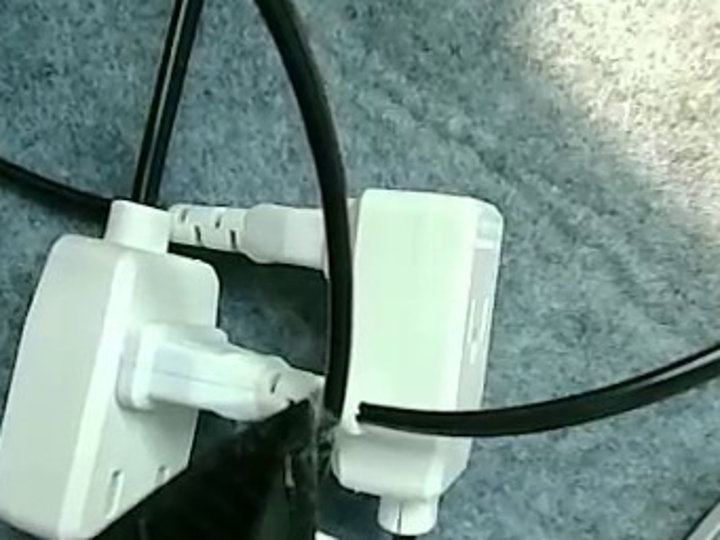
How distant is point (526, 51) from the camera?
17.0 cm

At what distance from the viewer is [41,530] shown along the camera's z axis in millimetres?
149

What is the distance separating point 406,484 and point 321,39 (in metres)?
0.08

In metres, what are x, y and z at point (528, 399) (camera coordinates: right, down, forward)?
(0.031, 0.024, 0.173)

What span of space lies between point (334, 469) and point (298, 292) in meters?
0.04

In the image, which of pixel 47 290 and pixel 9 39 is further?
pixel 9 39

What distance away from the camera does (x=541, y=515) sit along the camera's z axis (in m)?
0.17

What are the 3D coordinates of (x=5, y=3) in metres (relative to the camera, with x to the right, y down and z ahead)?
(-0.065, -0.049, 0.178)

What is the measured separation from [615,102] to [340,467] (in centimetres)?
8.0

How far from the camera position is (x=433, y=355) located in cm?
14.2

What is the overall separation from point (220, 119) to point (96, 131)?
0.02 meters

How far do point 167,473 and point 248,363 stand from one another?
31 mm

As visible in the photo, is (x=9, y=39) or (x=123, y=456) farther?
(x=9, y=39)

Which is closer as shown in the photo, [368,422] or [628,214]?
[368,422]

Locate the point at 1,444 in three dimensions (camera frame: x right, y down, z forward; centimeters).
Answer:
(-5.8, 2.8, 15.3)

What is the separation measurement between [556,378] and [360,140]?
5.6cm

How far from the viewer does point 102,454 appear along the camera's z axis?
149 mm

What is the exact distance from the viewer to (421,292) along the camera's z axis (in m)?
0.14

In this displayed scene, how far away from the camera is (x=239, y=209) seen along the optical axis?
165 mm

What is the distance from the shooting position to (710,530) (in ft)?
0.54

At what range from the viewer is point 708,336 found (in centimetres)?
17.0
